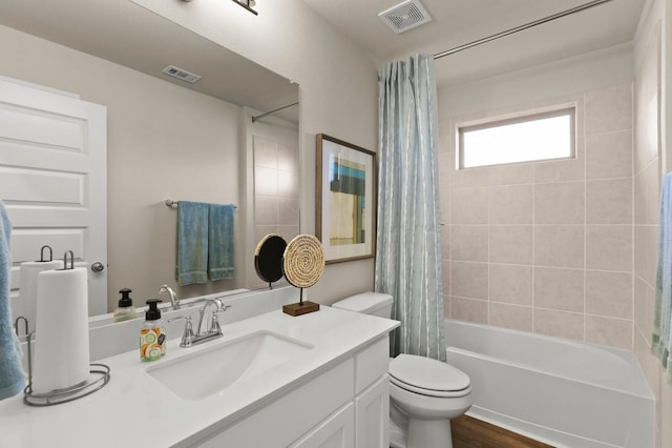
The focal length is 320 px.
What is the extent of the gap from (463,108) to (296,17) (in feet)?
5.43

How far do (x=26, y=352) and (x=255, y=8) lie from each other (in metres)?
1.58

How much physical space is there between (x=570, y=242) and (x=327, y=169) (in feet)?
6.07

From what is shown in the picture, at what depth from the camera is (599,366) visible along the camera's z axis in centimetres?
208

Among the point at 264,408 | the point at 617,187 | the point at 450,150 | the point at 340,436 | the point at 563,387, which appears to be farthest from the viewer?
the point at 450,150

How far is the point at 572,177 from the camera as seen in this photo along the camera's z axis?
227 cm

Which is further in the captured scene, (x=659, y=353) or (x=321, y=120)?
(x=321, y=120)

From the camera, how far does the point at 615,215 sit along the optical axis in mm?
2139

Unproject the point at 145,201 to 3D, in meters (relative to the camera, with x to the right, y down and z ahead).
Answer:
(-0.66, -0.08, 1.09)

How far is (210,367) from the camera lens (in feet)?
3.51

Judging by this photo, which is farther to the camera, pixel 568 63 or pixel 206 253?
pixel 568 63

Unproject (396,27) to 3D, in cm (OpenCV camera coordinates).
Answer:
(37, -119, 192)

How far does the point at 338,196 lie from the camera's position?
1.96 m

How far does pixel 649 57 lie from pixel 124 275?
2638 millimetres

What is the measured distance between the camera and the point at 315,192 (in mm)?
1816

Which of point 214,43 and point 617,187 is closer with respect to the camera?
point 214,43

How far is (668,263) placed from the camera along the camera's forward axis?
1.08 metres

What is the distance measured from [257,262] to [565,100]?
2.44 m

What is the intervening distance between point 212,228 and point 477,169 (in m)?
2.21

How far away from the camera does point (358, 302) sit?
1.94 metres

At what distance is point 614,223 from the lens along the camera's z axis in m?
2.14

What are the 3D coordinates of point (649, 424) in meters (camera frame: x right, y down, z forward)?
(1.54, 0.98, 1.55)

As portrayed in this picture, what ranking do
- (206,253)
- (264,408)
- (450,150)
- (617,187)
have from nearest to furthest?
(264,408), (206,253), (617,187), (450,150)
